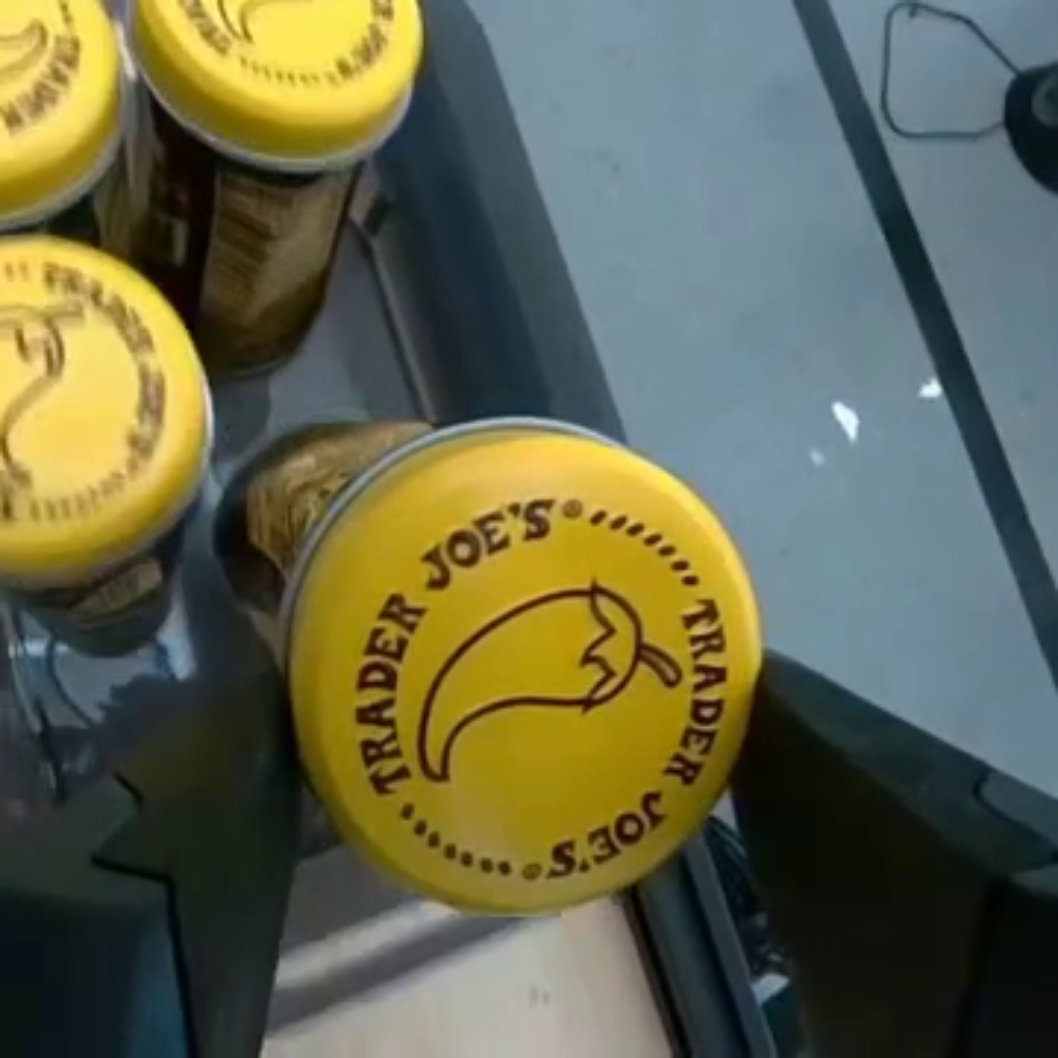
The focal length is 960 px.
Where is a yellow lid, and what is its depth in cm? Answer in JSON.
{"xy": [521, 650], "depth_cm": 8.8}
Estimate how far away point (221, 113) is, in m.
0.152
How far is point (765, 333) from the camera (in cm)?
130.6
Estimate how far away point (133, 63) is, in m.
0.156
